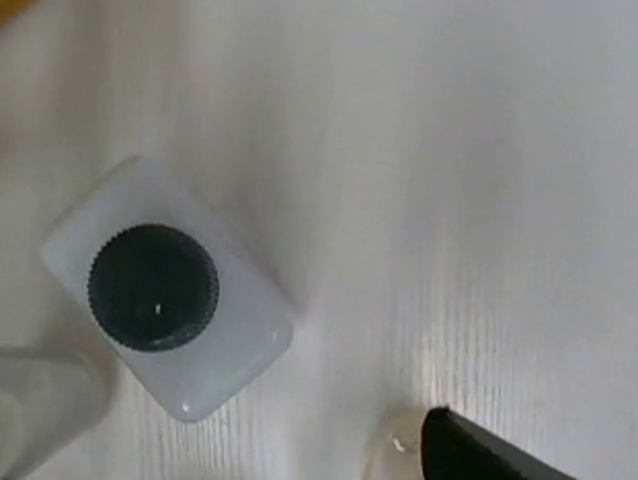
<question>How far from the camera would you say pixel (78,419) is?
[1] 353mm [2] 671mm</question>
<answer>1</answer>
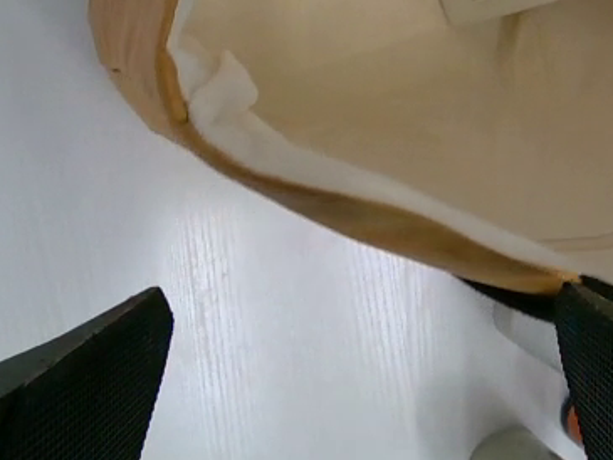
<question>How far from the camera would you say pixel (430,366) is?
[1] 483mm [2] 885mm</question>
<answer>1</answer>
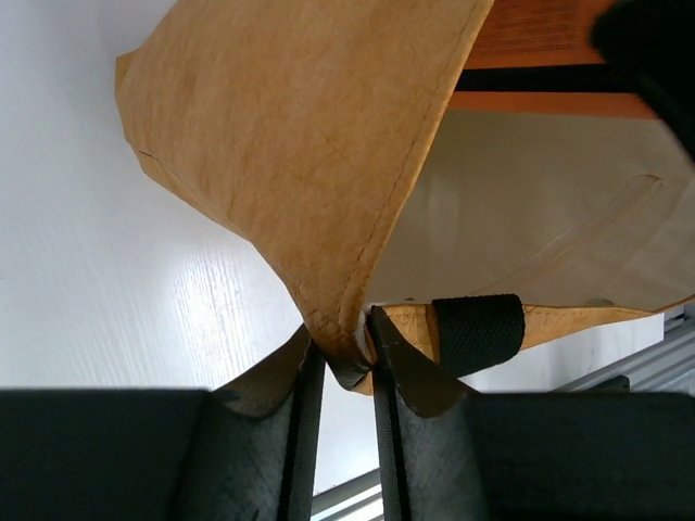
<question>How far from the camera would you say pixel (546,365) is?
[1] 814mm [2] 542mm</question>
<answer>2</answer>
